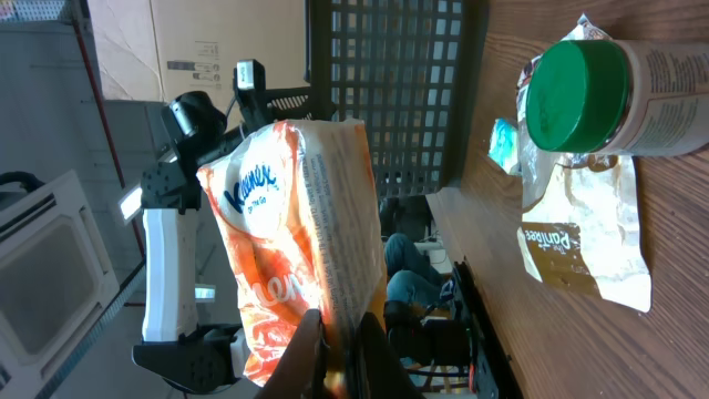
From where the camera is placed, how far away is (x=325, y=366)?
0.261ft

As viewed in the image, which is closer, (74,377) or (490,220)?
(490,220)

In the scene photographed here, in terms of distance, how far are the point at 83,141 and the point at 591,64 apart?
12.970 ft

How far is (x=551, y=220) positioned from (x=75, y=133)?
3865 millimetres

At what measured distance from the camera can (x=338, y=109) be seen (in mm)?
592

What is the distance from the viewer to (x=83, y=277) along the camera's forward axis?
282.1 centimetres

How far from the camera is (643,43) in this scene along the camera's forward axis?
201 mm

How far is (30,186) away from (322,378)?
347.3 cm

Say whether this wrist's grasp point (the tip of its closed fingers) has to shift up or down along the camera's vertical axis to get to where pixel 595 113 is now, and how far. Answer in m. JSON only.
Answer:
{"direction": "up", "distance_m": 0.080}

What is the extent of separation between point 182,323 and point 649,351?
19.91 inches

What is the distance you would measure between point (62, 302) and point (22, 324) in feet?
0.985

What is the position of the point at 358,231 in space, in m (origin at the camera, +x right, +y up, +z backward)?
(0.002, -0.008, -0.091)

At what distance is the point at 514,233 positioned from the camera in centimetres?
42.5

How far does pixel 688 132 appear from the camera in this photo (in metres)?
0.197

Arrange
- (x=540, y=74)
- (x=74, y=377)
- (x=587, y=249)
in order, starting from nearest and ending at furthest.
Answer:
(x=540, y=74)
(x=587, y=249)
(x=74, y=377)

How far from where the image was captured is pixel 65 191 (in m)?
2.732

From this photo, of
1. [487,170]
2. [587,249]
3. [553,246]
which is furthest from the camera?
[487,170]

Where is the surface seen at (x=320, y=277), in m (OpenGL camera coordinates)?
(-0.007, -0.019, -0.085)

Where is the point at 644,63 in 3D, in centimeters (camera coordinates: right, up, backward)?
(15.6, 7.2, -19.0)

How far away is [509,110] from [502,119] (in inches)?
1.28

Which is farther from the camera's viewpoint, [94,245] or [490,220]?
[94,245]

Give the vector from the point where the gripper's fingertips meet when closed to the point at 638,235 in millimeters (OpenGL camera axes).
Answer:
(195, 9, -146)

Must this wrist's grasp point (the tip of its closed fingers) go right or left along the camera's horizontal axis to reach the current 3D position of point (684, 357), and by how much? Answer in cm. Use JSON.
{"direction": "right", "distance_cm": 19.7}

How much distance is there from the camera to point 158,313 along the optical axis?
0.484 meters

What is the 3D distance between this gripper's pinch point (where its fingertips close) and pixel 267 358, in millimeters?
49

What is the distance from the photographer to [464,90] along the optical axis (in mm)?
604

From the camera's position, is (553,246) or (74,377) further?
(74,377)
